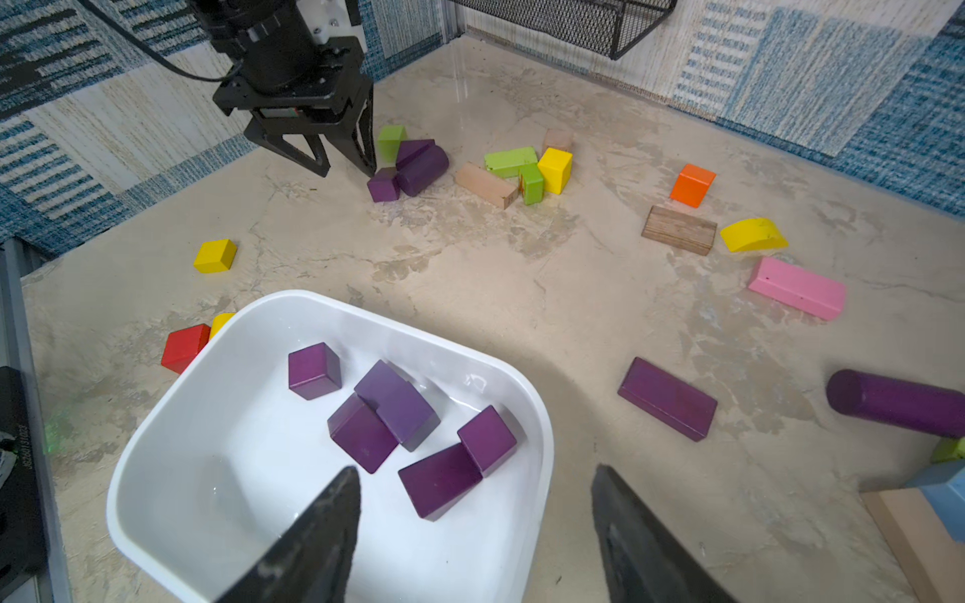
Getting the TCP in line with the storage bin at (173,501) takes 7.8 inches left and 4.7 inches down.
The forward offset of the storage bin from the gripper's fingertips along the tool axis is 3.0 inches.
